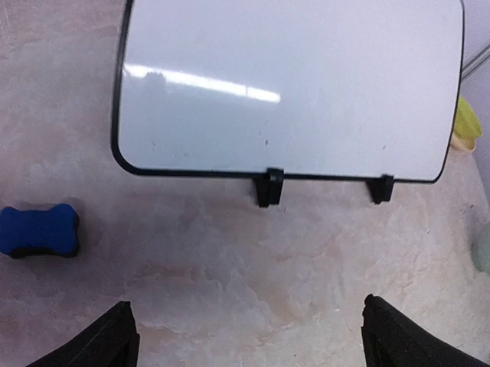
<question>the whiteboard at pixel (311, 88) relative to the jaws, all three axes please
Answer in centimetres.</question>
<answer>right: 5.7 centimetres, up: 6.5 centimetres, forward: 17.0 centimetres</answer>
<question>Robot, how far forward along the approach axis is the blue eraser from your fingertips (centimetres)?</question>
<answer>6.1 centimetres</answer>
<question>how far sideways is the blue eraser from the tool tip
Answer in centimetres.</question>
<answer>left: 16.2 centimetres</answer>
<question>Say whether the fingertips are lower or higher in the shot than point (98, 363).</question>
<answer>higher</answer>
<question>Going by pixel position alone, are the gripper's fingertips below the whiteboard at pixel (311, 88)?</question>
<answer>yes</answer>
